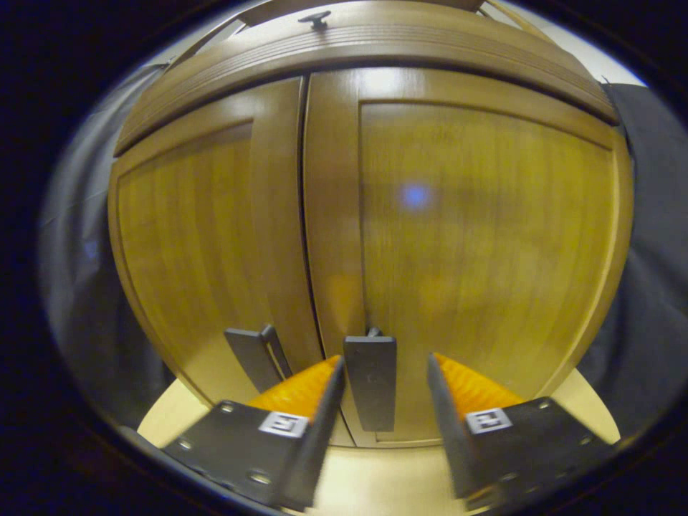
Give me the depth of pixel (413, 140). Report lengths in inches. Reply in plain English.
The depth of pixel (413, 140) is 3.8 inches.
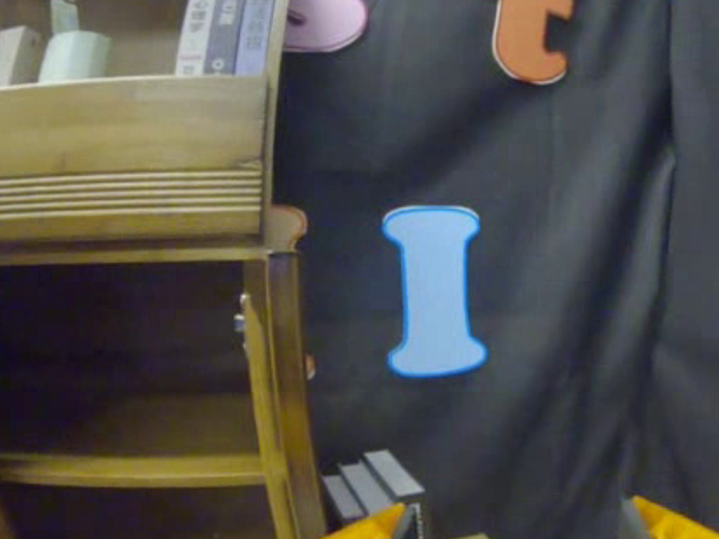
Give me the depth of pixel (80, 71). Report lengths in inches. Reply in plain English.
The depth of pixel (80, 71) is 22.2 inches.
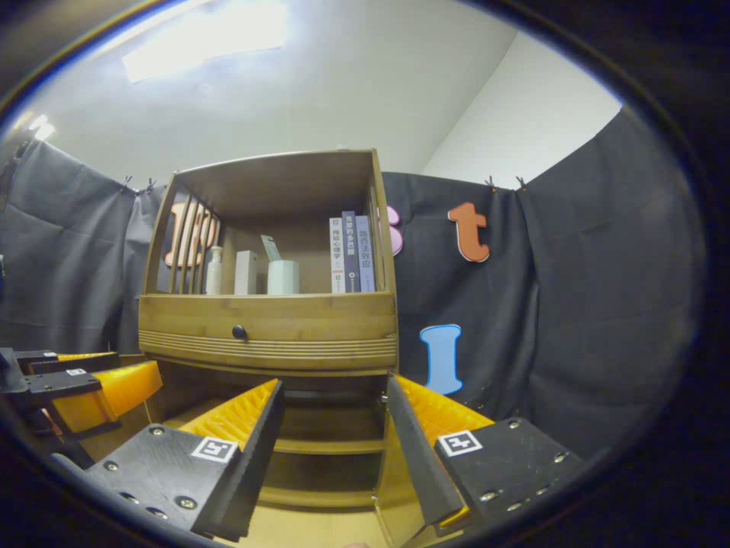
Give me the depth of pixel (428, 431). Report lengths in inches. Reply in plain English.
The depth of pixel (428, 431) is 3.2 inches.
